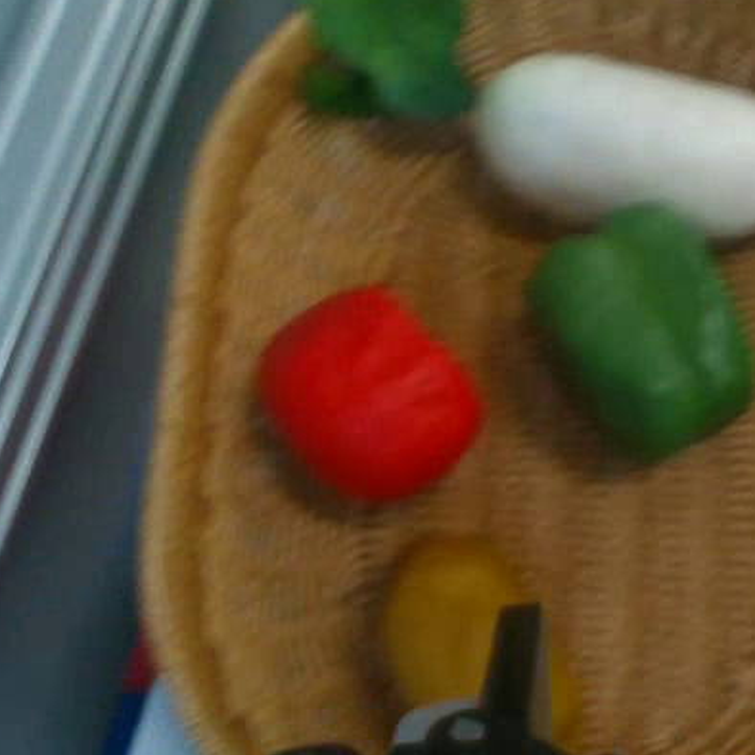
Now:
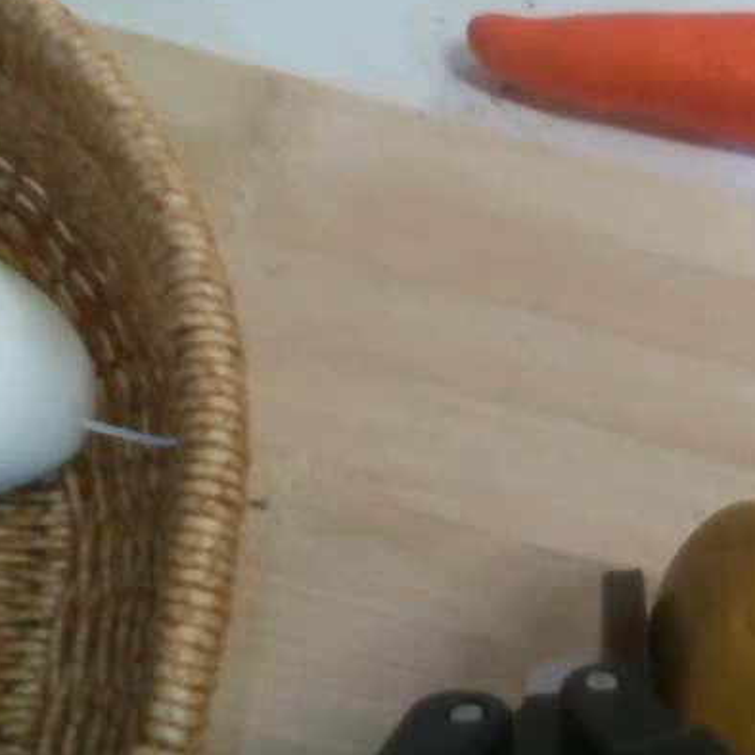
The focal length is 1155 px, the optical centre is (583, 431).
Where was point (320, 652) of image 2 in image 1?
out of view
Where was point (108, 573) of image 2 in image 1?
out of view
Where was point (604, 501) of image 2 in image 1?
out of view
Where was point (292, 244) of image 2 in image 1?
out of view
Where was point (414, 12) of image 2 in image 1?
out of view
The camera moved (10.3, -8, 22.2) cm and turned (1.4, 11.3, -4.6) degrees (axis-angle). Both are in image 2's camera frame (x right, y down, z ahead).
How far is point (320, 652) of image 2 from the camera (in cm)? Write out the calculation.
In image 1: out of view, so can't triangulate
Depth by eye: about 24.8 cm
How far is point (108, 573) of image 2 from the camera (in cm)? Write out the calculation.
In image 1: out of view, so can't triangulate
Depth by eye: about 23.3 cm
